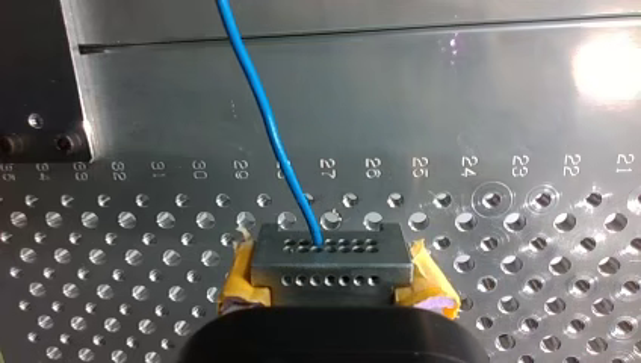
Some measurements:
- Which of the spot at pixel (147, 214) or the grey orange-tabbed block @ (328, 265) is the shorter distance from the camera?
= grey orange-tabbed block @ (328, 265)
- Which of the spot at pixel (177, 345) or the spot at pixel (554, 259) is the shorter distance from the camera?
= spot at pixel (554, 259)
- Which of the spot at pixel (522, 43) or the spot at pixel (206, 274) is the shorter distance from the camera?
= spot at pixel (522, 43)
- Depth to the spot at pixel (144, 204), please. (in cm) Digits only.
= 22.1
